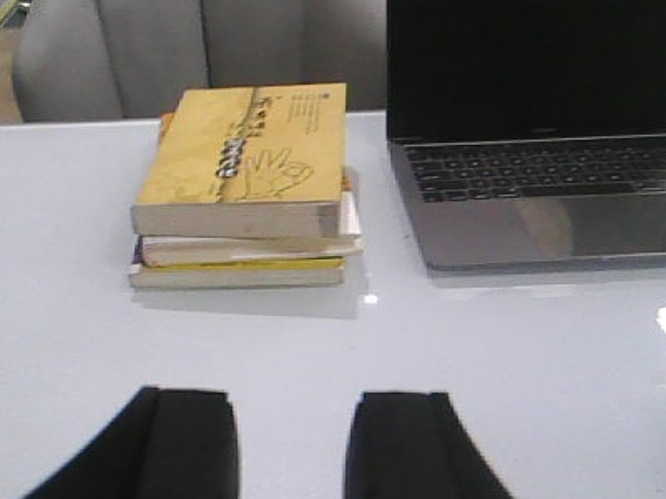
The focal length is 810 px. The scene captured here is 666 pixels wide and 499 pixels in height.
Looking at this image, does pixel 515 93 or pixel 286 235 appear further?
pixel 515 93

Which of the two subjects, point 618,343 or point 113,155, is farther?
point 113,155

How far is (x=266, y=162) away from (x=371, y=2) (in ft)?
1.58

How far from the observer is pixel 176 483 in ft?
0.30

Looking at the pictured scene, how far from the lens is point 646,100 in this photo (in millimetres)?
768

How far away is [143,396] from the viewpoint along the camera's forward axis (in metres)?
0.11

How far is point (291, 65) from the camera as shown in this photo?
3.549 feet

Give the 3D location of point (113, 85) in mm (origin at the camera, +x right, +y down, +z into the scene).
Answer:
(-278, -207, 1026)

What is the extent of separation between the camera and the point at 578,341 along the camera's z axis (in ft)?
1.75

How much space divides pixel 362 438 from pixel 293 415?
0.38 meters

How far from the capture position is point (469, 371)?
50.8cm

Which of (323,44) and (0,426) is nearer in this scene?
(0,426)

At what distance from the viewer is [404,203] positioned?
68.0cm

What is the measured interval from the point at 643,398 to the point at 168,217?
1.059ft

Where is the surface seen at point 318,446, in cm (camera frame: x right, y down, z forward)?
(-0.8, 11.0, 45.4)

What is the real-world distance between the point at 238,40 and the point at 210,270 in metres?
0.58

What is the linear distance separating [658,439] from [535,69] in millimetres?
390

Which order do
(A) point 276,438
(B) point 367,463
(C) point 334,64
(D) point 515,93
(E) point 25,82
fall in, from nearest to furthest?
(B) point 367,463 < (A) point 276,438 < (D) point 515,93 < (E) point 25,82 < (C) point 334,64

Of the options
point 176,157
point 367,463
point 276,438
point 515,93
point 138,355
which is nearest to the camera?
point 367,463

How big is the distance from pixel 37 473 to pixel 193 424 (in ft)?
1.23

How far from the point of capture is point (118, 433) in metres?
0.10

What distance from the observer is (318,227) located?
1.838 ft

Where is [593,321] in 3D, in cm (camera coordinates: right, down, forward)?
(17.2, 4.8, 55.0)
